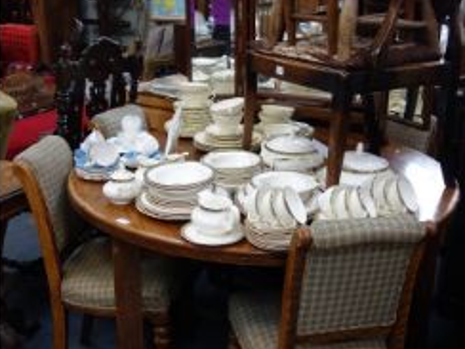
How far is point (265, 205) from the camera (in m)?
1.467
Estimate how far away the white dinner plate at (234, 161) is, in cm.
184.6
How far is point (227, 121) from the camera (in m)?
2.133
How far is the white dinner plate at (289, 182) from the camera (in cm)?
167.4
